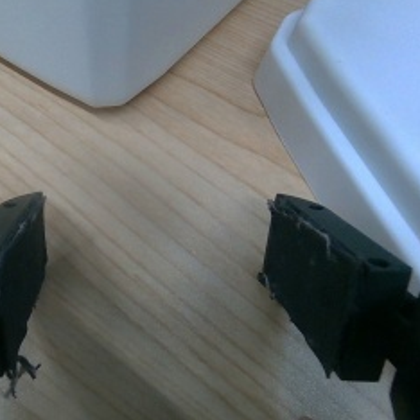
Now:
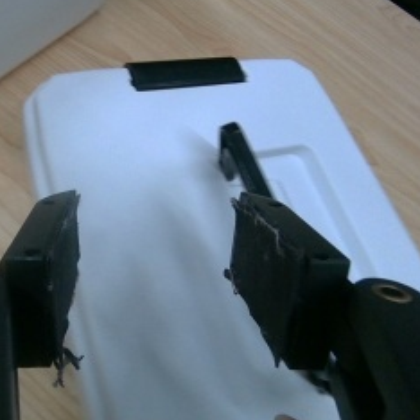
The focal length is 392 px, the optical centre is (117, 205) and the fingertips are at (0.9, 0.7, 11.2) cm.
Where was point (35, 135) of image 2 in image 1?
[304, 76]
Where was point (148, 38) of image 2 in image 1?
out of view
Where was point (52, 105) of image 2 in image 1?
[333, 25]
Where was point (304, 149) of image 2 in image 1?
out of view
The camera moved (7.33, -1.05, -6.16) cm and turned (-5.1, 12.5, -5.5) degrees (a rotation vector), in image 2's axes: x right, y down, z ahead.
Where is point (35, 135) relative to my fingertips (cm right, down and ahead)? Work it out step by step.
In image 1: (304, 76)
Lens distortion: small
With the camera's turn undone = (304, 76) rotated by (5.1, -12.5, 5.5) degrees = (224, 62)
Parallax in x = 224 − 35 = 189 px
Pixels from centre = 224 − 117 = 107 px
Depth = (focal length × move right − pixels from centre × move ahead) / parallax = (392 × 7.33 − 107 × (-6.16)) / 189 = (2873.36 − (-659.12)) / 189 = 3532.48 / 189 = 18.7 cm
Right of the camera = (x − centre x) × depth / focal length = (35 − 117) × 18.7 / 392 = -3.9 cm
Down from the camera = (y − centre y) × depth / focal length = (135 − 205) × 18.7 / 392 = -3.3 cm
From the fingertips = (right, down, depth) − fingertips = (-3.9, -3.3, 18.7) − (0.9, 0.7, 11.2) = (-4.8, -4.0, 7.5) cm
Would the fingertips close on that exact spot? no
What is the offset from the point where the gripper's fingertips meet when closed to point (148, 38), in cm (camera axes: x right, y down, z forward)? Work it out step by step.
In image 1: out of view, so can't triangulate
Depth ≈ 25.5 cm
Right of the camera = (x − centre x) × depth / focal length = (148 − 117) × 25.5 / 392 = 2.0 cm
Down from the camera = (y − centre y) × depth / focal length = (38 − 205) × 25.5 / 392 = -10.9 cm
From the fingertips = (right, down, depth) − fingertips = (2.0, -10.9, 25.5) − (0.9, 0.7, 11.2) = (1.1, -11.6, 14.3) cm
Would the fingertips close on that exact spot? no
